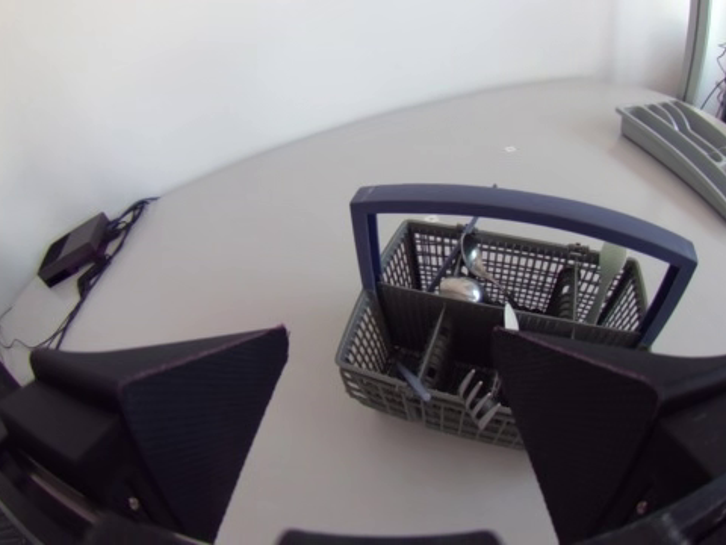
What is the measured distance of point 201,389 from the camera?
6.9 centimetres

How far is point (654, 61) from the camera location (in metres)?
0.715

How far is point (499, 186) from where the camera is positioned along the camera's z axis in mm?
491

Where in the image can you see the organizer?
(698,144)

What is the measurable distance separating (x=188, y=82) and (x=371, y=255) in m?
0.617

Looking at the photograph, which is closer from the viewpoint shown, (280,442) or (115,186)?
(280,442)

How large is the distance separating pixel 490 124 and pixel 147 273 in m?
0.727

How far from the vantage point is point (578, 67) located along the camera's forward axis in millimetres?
721

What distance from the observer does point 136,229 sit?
650 millimetres

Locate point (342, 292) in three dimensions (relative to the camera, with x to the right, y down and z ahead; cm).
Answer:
(-2.5, 2.5, 42.6)

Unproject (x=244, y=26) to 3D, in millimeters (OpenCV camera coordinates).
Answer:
(-244, -470, 514)

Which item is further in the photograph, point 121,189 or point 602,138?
point 121,189

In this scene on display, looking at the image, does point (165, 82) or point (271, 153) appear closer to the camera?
point (165, 82)

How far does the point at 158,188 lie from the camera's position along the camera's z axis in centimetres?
70.6

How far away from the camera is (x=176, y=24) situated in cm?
46.4

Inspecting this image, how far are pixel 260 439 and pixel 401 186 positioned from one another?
0.961ft

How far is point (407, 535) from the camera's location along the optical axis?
23.7 centimetres

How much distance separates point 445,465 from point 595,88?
3.168 feet
